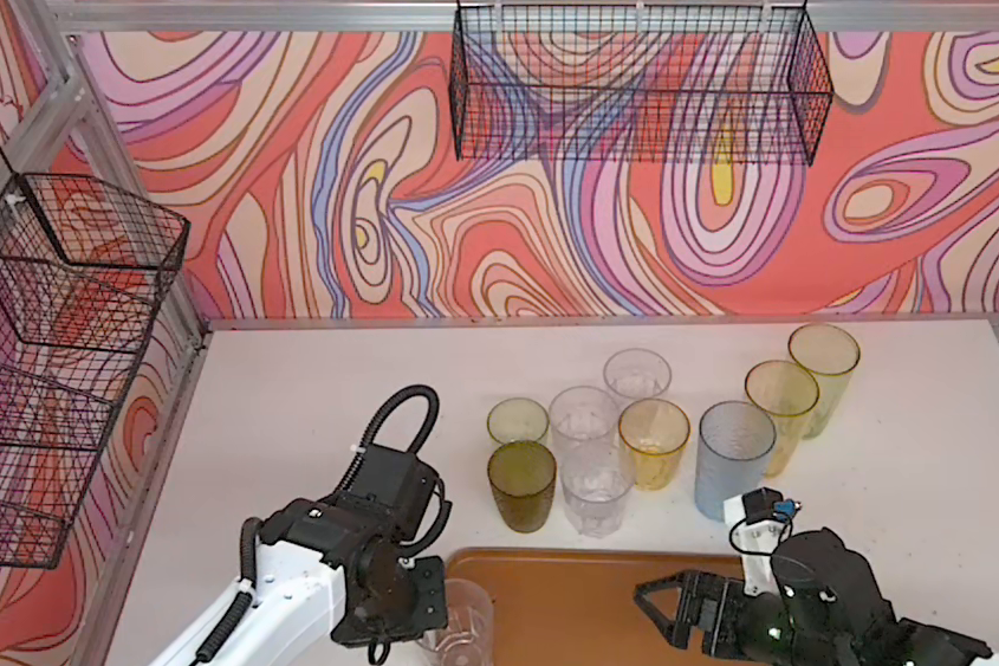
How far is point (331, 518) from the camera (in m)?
0.610
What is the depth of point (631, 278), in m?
1.223
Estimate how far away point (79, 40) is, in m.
0.934
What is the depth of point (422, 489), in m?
0.707
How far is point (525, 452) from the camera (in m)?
0.980
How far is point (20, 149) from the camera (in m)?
0.861
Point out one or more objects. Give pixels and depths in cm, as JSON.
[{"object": "clear glass back", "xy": [633, 373], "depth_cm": 112.5}, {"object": "tall yellow glass", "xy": [786, 392], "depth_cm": 104.3}, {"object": "pale green glass", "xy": [510, 420], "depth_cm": 103.8}]
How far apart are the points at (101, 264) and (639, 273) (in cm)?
67.8
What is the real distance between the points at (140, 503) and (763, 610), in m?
0.802
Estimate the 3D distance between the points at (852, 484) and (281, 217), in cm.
80.5
